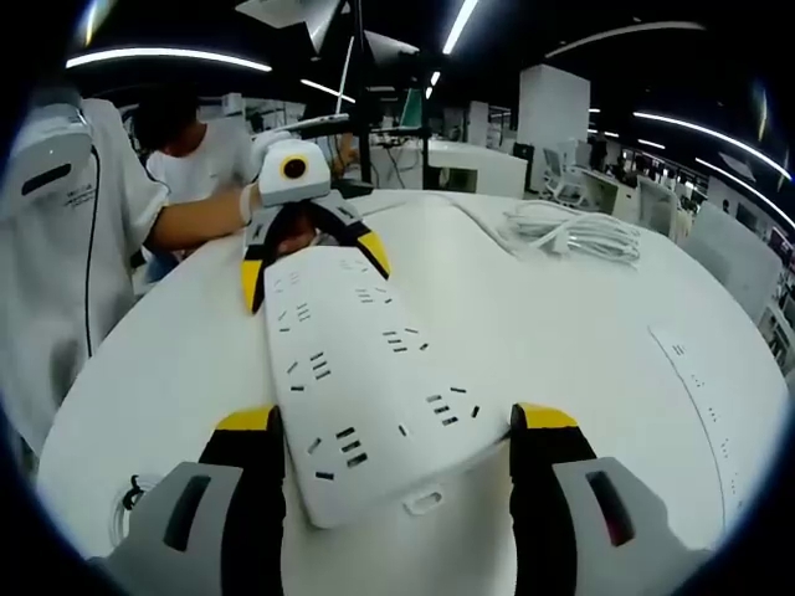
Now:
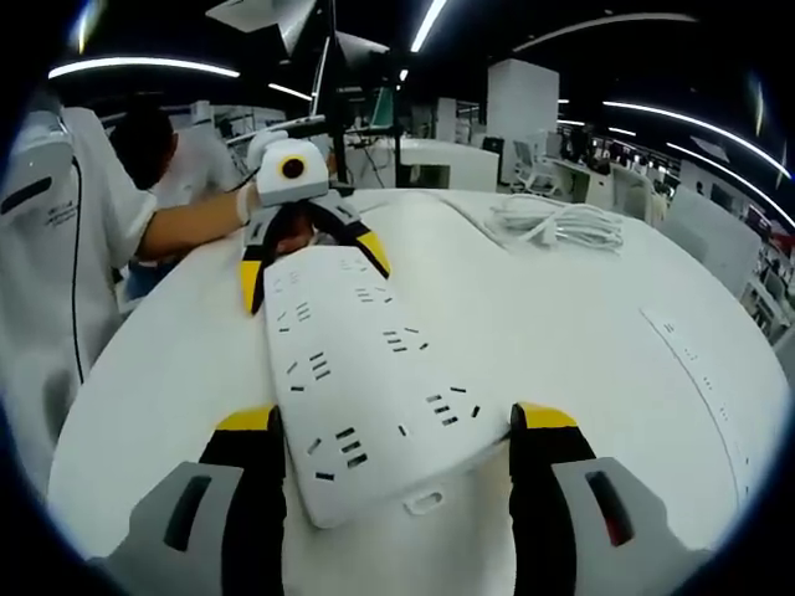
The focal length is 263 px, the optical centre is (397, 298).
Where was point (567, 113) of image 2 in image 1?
[597, 123]
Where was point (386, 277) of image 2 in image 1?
[387, 278]
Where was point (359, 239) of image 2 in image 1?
[360, 239]
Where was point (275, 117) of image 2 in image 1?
[306, 112]
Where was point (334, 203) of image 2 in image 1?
[336, 203]
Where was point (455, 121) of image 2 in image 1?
[487, 125]
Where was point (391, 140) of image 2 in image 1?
[420, 142]
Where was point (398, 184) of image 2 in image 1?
[425, 186]
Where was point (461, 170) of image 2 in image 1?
[489, 175]
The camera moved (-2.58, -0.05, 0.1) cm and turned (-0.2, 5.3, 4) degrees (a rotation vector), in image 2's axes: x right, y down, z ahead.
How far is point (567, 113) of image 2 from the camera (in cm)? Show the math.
Match in image 1: (597, 123)
Lens distortion: too large to triangulate
Depth by eye ≈ 337.0 cm
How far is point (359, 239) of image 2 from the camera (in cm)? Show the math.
Match in image 1: (360, 239)
Lens distortion: small
Without the rotation = (360, 239) rotated by (0.2, -5.3, -4) degrees = (331, 241)
Parallax in x = 331 - 359 = -28 px
Pixels from centre = 331 - 397 = -66 px
Depth = (focal length * move right - pixels from centre * move ahead) / parallax = (263 * (-2.58) - (-66) * 0.1) / (-28) = (-678.54 - (-6.6)) / (-28) = -671.94 / (-28) = 24.0 cm
